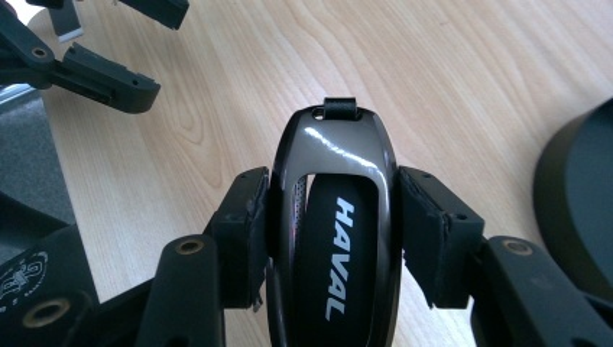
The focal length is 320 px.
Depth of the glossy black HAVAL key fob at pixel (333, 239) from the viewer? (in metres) 0.084
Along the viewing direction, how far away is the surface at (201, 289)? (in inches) 2.2
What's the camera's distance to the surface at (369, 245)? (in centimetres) 8.4
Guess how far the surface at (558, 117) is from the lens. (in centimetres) 21.8
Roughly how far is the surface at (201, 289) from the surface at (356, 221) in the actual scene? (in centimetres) 4.4
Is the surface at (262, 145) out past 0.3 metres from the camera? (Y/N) N
